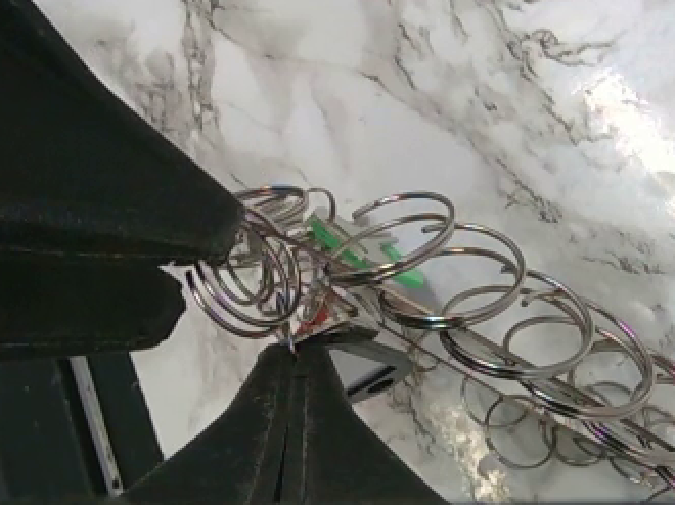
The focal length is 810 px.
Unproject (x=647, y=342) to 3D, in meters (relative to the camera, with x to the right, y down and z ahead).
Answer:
(0.091, 0.026, 0.235)

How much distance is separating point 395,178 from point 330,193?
0.026 meters

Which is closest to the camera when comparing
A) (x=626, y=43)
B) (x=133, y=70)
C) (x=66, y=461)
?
(x=626, y=43)

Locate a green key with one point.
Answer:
(334, 240)

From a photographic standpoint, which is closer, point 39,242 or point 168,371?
point 39,242

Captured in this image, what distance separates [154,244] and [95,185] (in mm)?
11

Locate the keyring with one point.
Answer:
(596, 379)

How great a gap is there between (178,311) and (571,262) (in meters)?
0.155

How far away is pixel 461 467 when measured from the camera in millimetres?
253

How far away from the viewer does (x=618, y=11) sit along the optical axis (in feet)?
0.872

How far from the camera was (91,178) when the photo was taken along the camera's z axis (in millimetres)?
104

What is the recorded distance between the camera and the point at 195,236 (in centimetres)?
11.2

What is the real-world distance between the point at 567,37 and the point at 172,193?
0.200m

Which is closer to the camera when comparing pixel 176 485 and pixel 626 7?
pixel 176 485

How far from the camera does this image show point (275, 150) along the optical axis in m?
0.321

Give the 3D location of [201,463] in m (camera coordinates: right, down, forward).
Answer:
(-0.015, 0.024, 0.091)

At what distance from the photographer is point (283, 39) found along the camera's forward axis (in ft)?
1.095

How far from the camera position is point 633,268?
243mm

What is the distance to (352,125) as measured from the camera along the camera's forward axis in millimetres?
306
